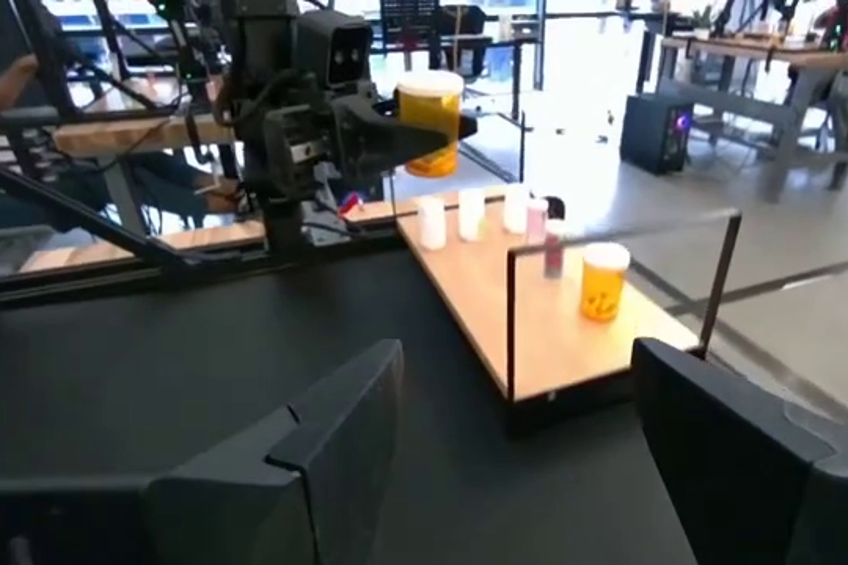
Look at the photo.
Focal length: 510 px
you need to point at the white cap at (423, 83) - up or down in your camera picture?
up
How far forward of the tool tip is the white cap at (423, 83), along the tool axis?
32.0 cm
What lateral offset do the fingertips have to make up to be aligned with the white cap at (423, 83)?
left: 5.6 cm
